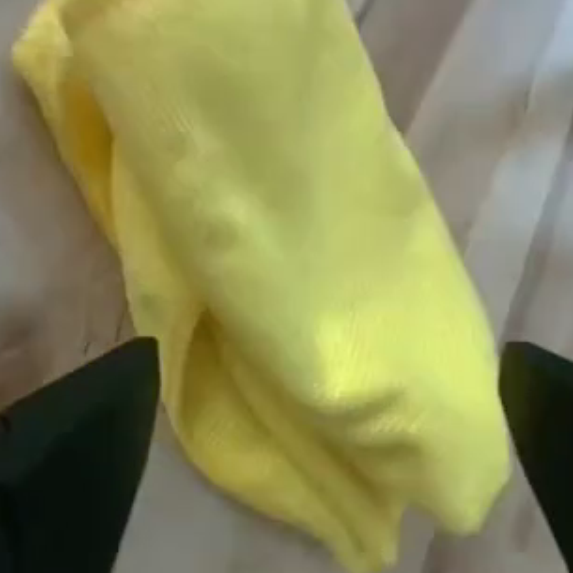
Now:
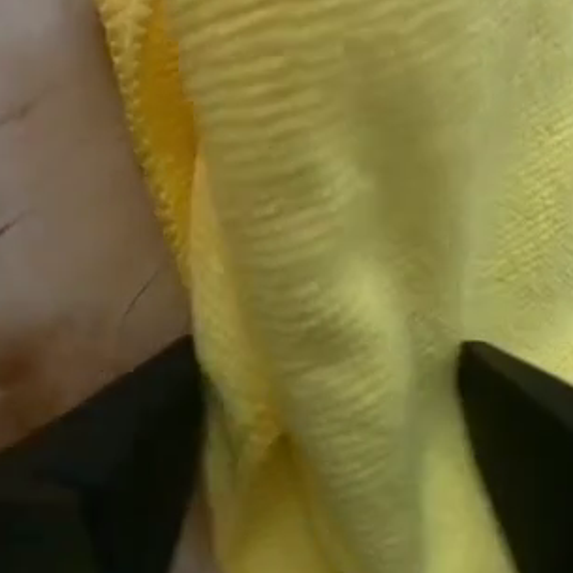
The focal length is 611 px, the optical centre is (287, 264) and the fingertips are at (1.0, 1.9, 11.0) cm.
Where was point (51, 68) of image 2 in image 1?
[5, 133]
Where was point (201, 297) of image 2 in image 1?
[130, 256]
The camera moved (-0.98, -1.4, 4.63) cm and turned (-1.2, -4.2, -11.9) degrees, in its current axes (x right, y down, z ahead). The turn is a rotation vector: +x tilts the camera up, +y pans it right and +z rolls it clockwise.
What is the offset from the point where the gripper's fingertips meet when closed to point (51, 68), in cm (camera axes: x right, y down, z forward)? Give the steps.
Match in image 1: (5, 133)
Lens distortion: small
Without the rotation = (5, 133) rotated by (1.2, 4.2, 11.9) degrees = (89, 74)
Parallax in x = 89 - 51 = 38 px
Pixels from centre = 89 - 287 = -198 px
Depth = (focal length × move right - pixels from centre × move ahead) / parallax = (611 × (-0.98) - (-198) × 4.63) / 38 = (-598.78 - (-916.74)) / 38 = 317.96 / 38 = 8.4 cm
Right of the camera = (x - centre x) × depth / focal length = (51 - 287) × 8.4 / 611 = -3.2 cm
Down from the camera = (y - centre y) × depth / focal length = (68 - 264) × 8.4 / 611 = -2.7 cm
Offset = (right, down, depth) - fingertips = (-3.2, -2.7, 8.4) - (1.0, 1.9, 11.0) = (-4.2, -4.6, -2.6) cm
Is that point where the fingertips would close? no
